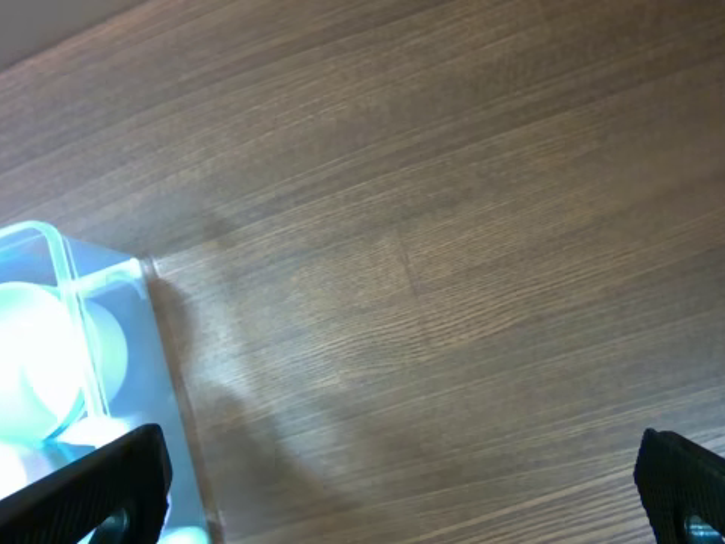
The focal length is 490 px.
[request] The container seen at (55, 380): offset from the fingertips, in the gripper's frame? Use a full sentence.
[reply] Shift 29.3 centimeters to the left, 17.2 centimeters down and 24.5 centimeters forward.
